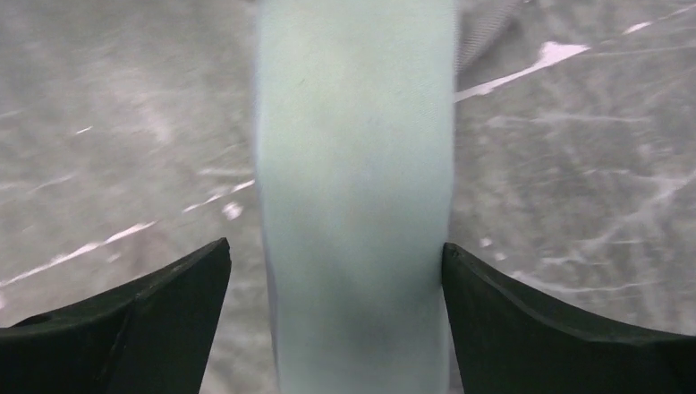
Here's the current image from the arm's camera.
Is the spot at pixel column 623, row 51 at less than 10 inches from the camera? Yes.
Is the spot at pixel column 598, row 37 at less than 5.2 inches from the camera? No.
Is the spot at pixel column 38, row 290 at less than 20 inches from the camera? Yes.
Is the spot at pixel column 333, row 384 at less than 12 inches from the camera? Yes.
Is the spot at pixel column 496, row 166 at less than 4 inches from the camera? No.
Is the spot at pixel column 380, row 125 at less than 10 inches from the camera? Yes.
